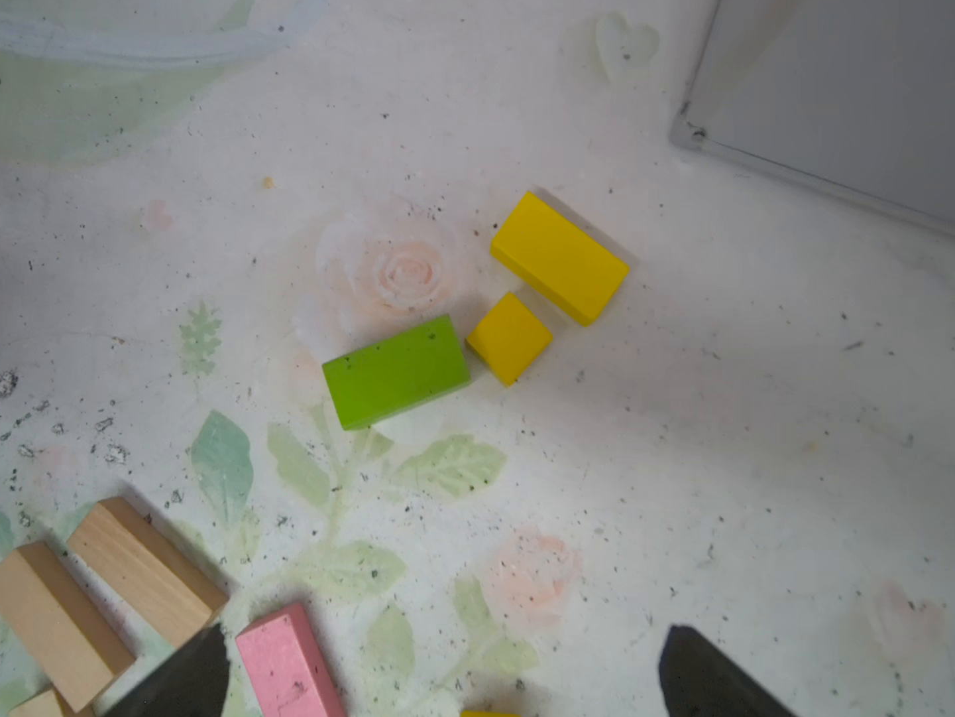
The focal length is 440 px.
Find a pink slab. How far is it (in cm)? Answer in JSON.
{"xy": [287, 668], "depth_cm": 20.5}
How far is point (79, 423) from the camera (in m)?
0.229
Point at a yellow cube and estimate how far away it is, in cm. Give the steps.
Pixel: (507, 337)
Edges: (486, 362), (533, 315)
Size in pixels = √((533 - 486)² + (362 - 315)²) = 66 px
Real size ≈ 3.0 cm
Depth = focal length × real size / size in pixels = 440 × 3.0 / 66 = 20.0 cm
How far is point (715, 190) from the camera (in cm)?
22.4
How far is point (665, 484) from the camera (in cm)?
21.7
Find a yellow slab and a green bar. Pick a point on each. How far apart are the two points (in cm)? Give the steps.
Yellow slab: at (547, 251), depth ≈ 20.9 cm
Green bar: at (406, 370), depth ≈ 19.4 cm
Difference across the image ≈ 8.4 cm
Depth difference = 20.9 - 19.4 = 1.5 cm
Total distance = √(difference across the image² + depth difference²) = √(8.4² + 1.5²) = 8.5 cm
